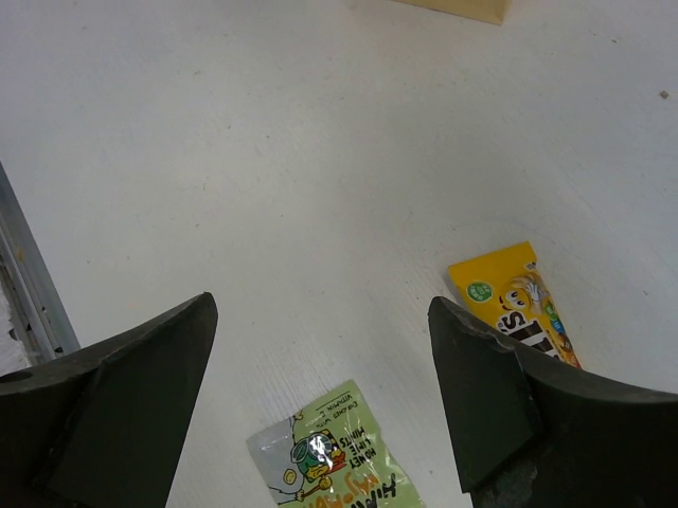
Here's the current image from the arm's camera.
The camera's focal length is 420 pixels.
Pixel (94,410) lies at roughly 0.076 m from the camera.
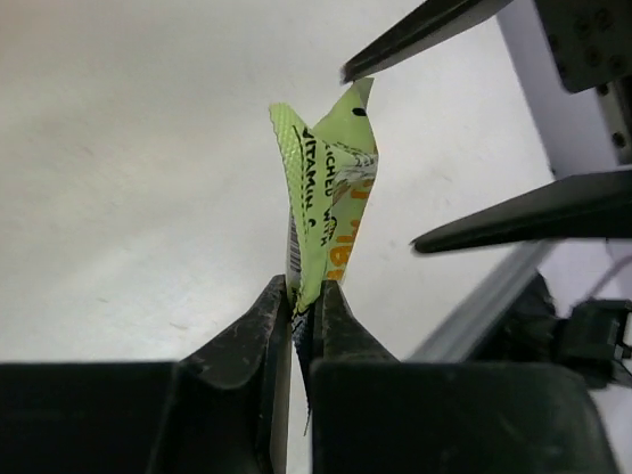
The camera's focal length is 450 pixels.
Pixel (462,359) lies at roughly 0.477 m from the camera.
